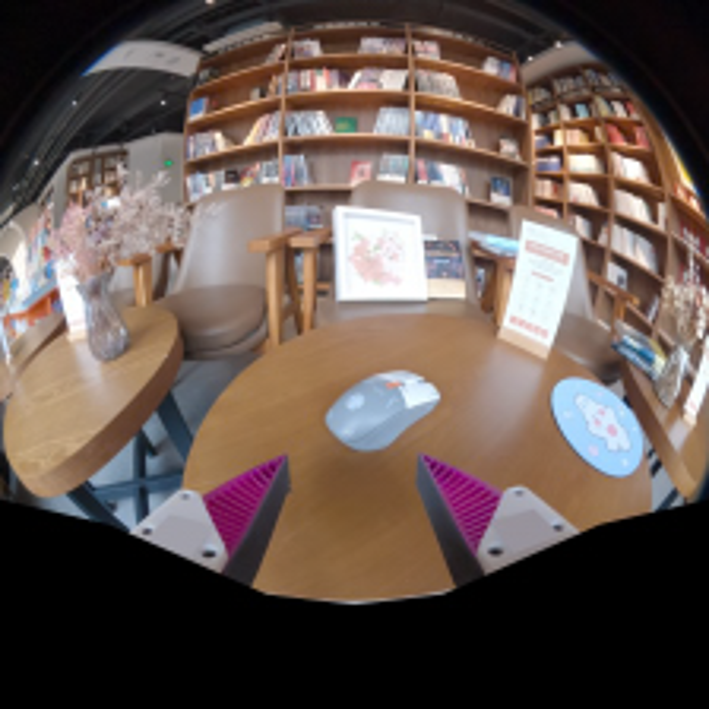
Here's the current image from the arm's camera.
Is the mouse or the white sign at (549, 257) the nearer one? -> the mouse
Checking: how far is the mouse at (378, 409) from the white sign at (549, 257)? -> 0.367 meters
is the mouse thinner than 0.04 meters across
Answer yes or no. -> no
